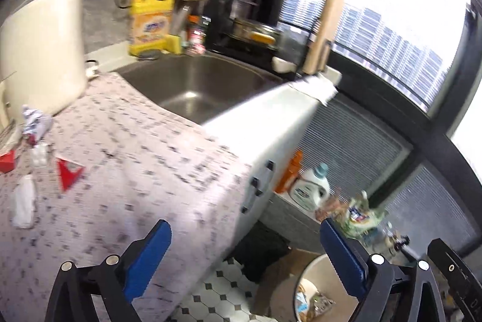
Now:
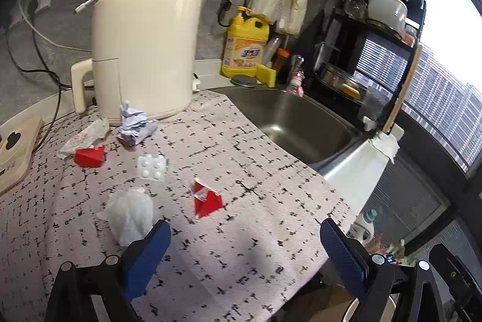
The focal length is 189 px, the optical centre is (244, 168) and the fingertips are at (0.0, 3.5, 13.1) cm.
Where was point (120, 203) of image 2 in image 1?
[15, 192]
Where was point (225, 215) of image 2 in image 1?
[85, 185]
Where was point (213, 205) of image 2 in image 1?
[76, 178]
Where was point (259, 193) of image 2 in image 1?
[119, 157]
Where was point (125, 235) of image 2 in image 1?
[15, 217]
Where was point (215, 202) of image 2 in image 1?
[78, 175]
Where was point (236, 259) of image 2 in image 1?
[87, 228]
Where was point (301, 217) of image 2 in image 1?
[158, 175]
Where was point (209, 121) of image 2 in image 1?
[95, 100]
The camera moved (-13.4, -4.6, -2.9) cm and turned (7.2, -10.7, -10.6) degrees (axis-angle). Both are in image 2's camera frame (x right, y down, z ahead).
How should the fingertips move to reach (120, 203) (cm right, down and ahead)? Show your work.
Match in image 1: (15, 192)
Lens distortion: too large to triangulate
Estimated depth ≈ 17.4 cm
Right of the camera ≈ -13.7 cm
Down from the camera ≈ 3.9 cm
From the fingertips = (right, down, depth) - fingertips = (-13.7, 3.9, 17.4) - (0.0, 3.5, 13.1) = (-13.7, 0.4, 4.3) cm
Would the fingertips close on that exact spot? no
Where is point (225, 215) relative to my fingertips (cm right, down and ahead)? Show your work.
Match in image 1: (85, 185)
Lens distortion: too large to triangulate
Estimated depth ≈ 22.1 cm
Right of the camera ≈ -2.3 cm
Down from the camera ≈ 5.7 cm
From the fingertips = (right, down, depth) - fingertips = (-2.3, 5.7, 22.1) - (0.0, 3.5, 13.1) = (-2.3, 2.2, 9.0) cm
Would the fingertips close on that exact spot? no
